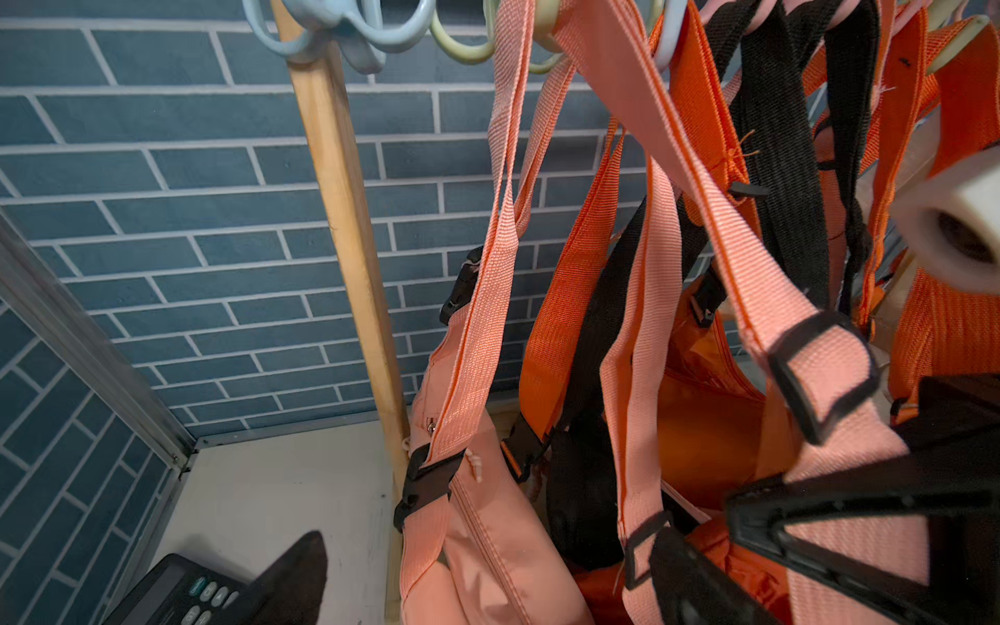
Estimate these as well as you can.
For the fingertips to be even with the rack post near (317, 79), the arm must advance 0.137 m.
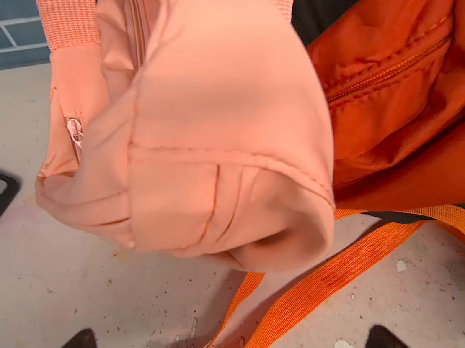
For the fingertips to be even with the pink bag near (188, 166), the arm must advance 0.014 m.
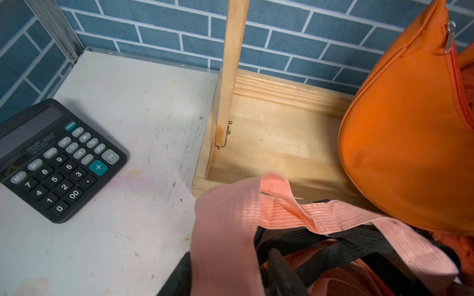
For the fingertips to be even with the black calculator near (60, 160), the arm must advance 0.147 m.
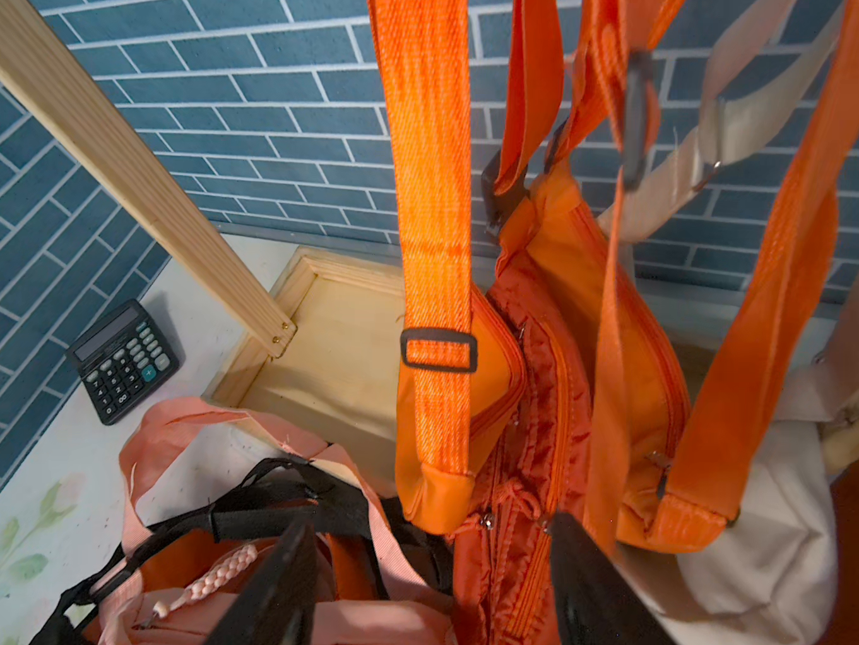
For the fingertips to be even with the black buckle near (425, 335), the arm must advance 0.086 m.
